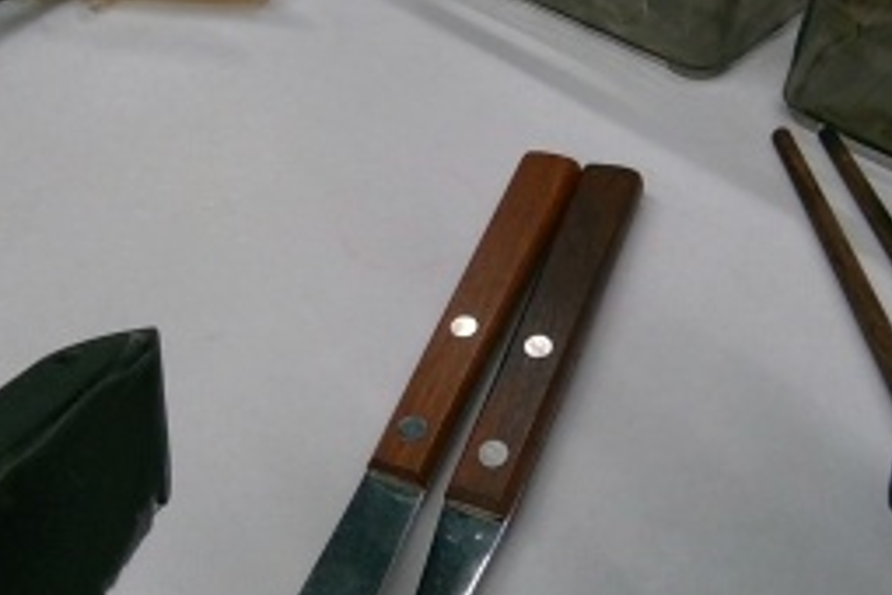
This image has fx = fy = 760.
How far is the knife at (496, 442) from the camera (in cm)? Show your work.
True size ≈ 1.2 cm
Opposite edges: (474, 433), (532, 458)
Size in pixels = √((532 − 474)² + (458 − 433)²) = 63 px
Distance from the camera = focal length × true size ÷ size in pixels = 760 × 1.2 ÷ 63 = 14.5 cm
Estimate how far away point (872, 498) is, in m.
0.141
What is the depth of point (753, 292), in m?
0.175
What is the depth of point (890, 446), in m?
0.148
